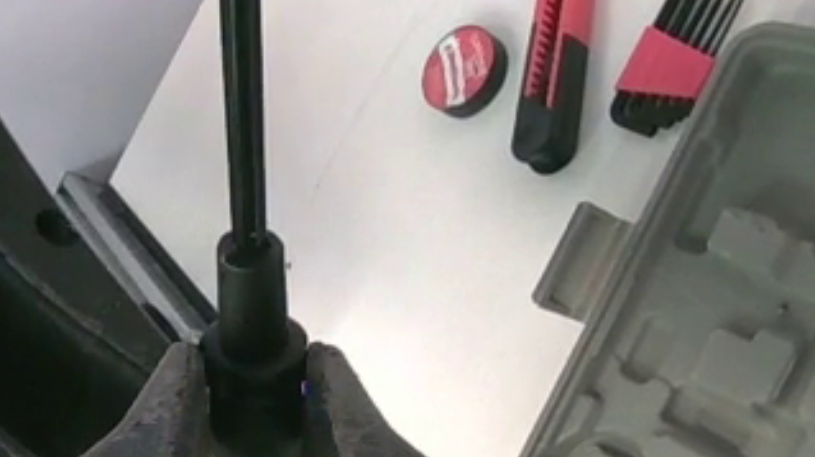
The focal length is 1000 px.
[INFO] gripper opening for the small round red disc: 0.042 m
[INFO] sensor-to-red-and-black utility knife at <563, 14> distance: 0.424 m
